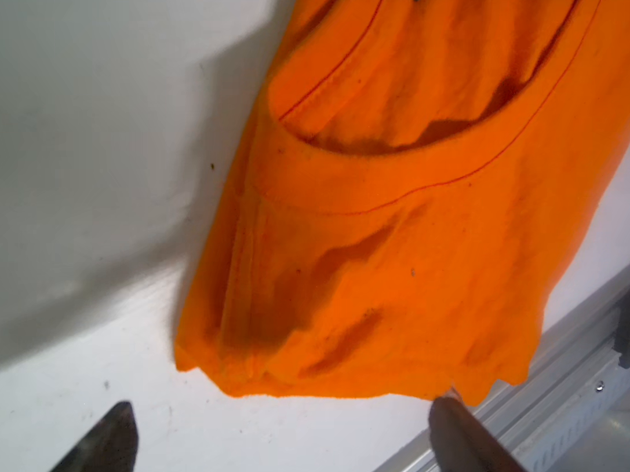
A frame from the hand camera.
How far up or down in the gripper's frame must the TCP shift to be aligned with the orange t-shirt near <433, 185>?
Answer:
29 mm up
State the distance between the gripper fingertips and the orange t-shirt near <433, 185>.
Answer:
85 mm
